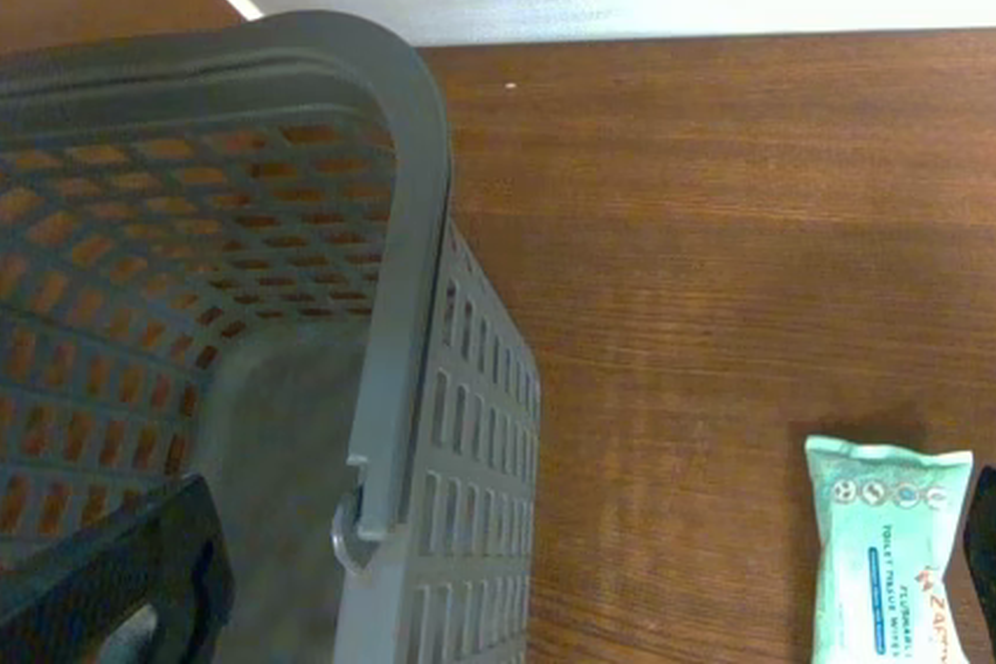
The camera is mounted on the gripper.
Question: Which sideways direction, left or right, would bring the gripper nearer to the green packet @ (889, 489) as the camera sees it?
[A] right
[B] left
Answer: A

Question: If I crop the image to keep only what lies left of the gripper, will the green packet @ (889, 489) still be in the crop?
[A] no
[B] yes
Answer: A

